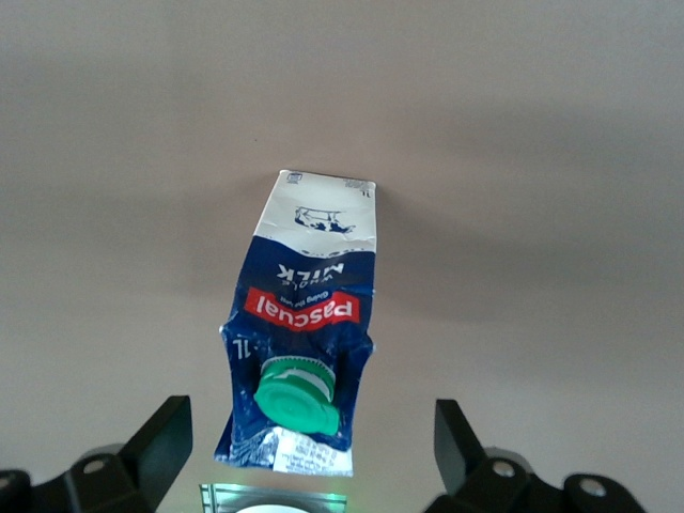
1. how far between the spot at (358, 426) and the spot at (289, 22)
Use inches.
15.8 in
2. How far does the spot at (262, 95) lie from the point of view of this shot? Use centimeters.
28.7 cm
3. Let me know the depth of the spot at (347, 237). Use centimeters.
24.5 cm
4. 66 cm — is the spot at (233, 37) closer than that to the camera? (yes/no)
yes
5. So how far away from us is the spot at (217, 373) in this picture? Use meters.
0.431 m
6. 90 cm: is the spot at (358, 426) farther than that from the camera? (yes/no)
no
